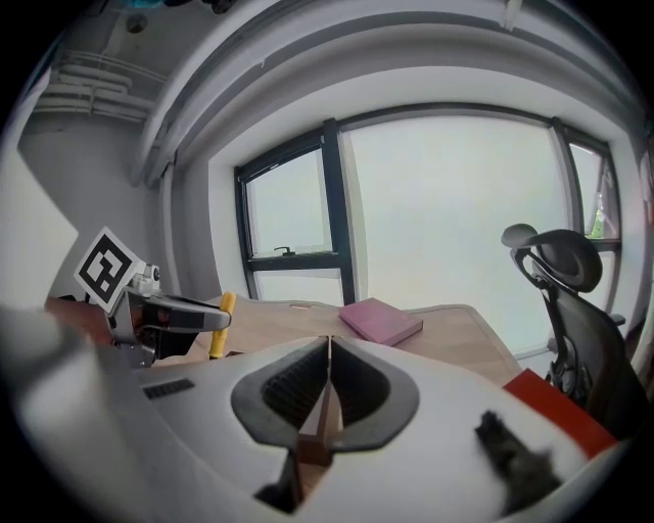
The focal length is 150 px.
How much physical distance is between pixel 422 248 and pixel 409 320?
58.0cm

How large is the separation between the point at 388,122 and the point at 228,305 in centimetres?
120.5

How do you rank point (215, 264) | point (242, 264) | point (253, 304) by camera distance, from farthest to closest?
point (242, 264) > point (215, 264) > point (253, 304)

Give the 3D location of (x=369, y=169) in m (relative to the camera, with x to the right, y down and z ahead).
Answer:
(0.243, -0.562, 0.857)

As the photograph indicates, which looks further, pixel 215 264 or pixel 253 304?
pixel 215 264

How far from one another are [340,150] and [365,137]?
0.202 m

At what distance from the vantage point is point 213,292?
3.635ft

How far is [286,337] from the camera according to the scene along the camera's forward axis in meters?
0.437

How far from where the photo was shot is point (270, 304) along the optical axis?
0.726 meters

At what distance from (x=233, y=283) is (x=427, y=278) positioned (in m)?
1.425

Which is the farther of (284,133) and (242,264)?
(242,264)

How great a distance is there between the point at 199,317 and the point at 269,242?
1.169m

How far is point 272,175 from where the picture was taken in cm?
109.9

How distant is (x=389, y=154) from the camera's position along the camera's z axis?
0.793m

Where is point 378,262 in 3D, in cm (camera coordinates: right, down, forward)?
(30.1, 1.3, 93.0)

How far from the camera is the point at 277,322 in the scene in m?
0.543

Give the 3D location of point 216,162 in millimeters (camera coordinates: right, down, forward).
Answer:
(-945, -806, 982)

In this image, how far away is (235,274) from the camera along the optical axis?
117.9cm

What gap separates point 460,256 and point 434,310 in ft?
1.668

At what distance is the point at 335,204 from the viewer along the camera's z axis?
2.862 ft

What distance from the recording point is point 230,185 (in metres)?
1.130

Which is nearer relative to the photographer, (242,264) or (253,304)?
(253,304)

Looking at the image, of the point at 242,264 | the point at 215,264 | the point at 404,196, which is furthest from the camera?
the point at 242,264
